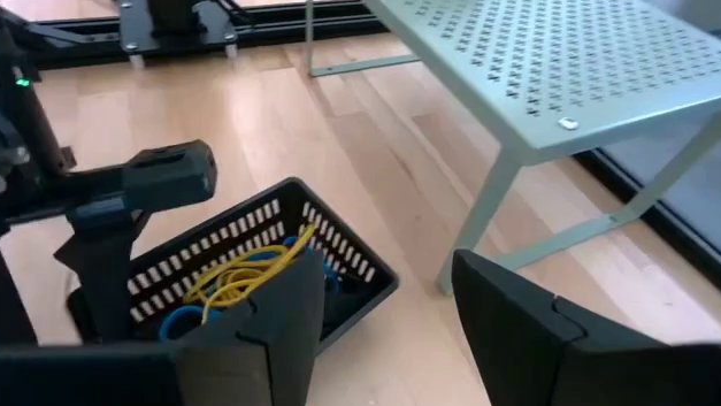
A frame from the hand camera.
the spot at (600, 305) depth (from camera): 29.8 cm.
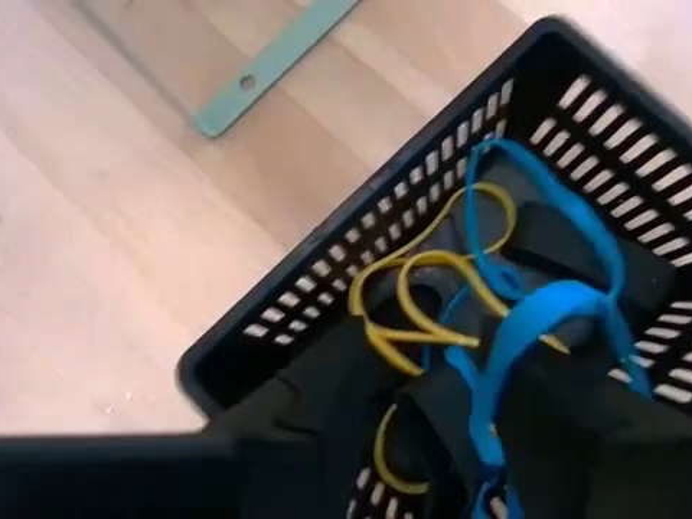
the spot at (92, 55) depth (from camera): 21.4 cm.
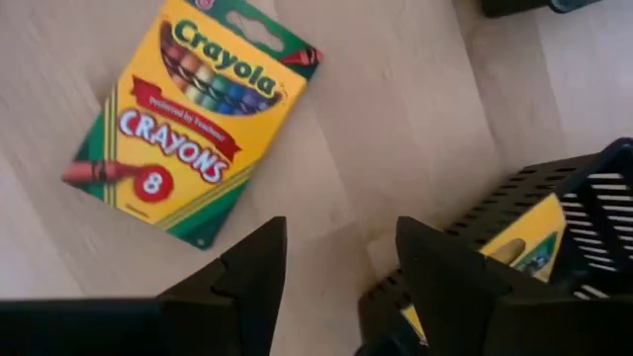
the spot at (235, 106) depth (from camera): 15.0 cm.
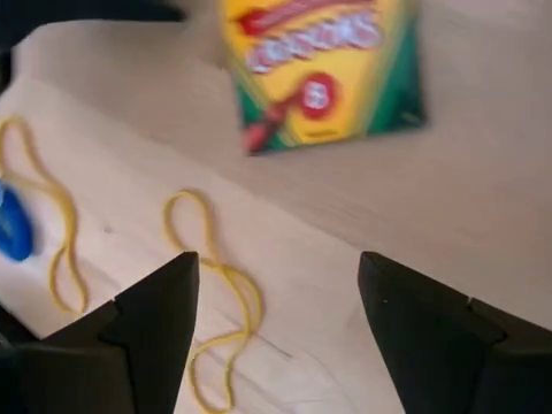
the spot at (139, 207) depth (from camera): 20.7 cm.
